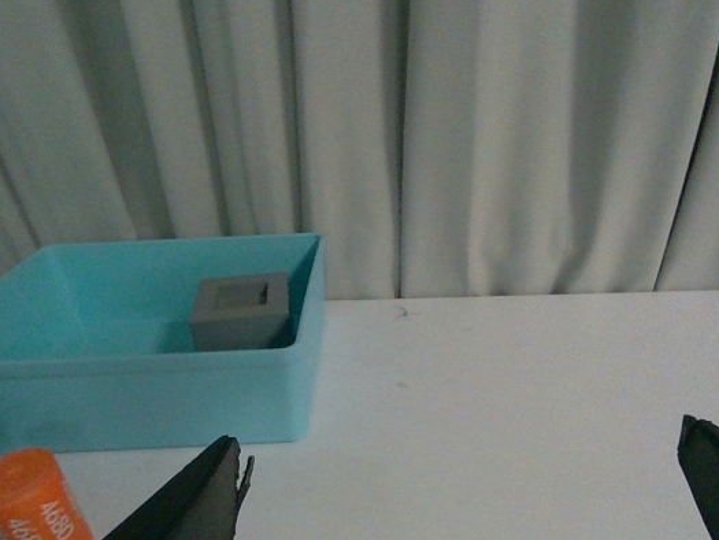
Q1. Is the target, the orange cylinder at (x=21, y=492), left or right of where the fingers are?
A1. left

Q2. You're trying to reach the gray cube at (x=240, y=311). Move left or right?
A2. left

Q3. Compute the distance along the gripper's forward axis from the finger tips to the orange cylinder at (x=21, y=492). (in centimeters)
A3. 15.5 centimeters

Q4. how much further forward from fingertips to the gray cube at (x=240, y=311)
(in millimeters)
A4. 362 millimeters

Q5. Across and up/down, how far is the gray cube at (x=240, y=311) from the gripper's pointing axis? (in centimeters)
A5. 15.2 centimeters left and 17.8 centimeters down

